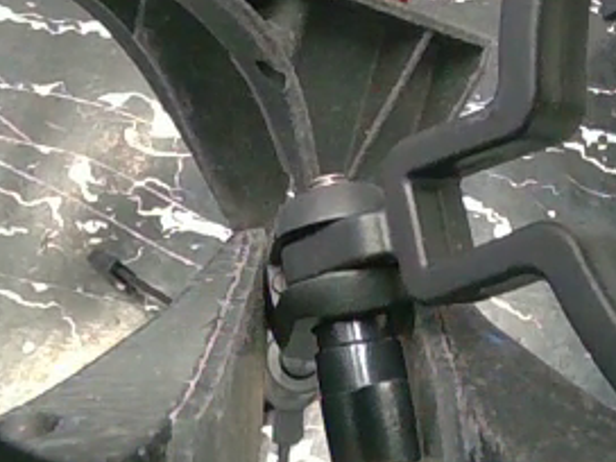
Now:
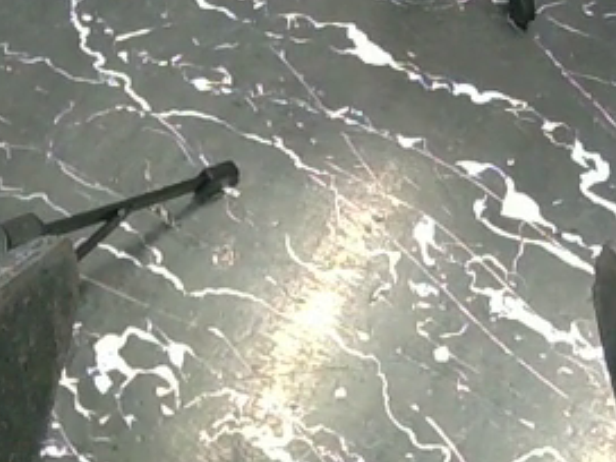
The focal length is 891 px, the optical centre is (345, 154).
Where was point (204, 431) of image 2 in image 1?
out of view
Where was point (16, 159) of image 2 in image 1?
out of view
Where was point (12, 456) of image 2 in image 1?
on the gripper
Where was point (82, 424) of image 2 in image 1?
out of view
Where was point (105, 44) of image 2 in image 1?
out of view
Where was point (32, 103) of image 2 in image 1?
out of view
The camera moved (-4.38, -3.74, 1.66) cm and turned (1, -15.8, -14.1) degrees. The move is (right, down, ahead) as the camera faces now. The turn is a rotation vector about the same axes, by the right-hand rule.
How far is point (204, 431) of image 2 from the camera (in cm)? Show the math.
Same point in image 1: out of view, so can't triangulate
Depth ≈ 38.3 cm
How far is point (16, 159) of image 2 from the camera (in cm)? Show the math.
Same point in image 1: out of view, so can't triangulate
Depth ≈ 42.2 cm
